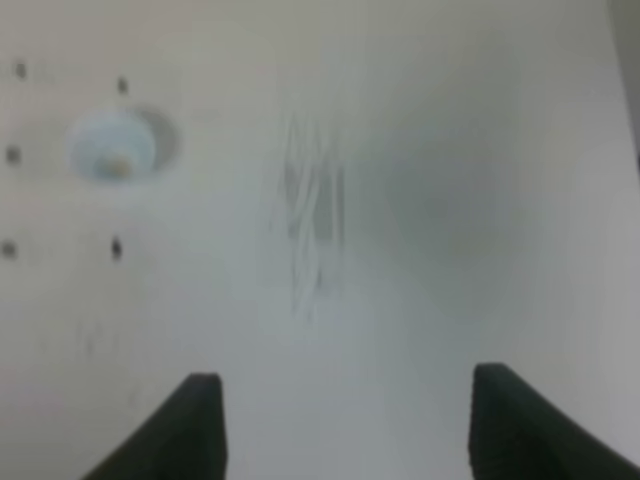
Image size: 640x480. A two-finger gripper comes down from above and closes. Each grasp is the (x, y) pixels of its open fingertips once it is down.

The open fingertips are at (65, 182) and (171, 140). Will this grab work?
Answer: Yes

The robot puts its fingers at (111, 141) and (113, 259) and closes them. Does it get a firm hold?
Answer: No

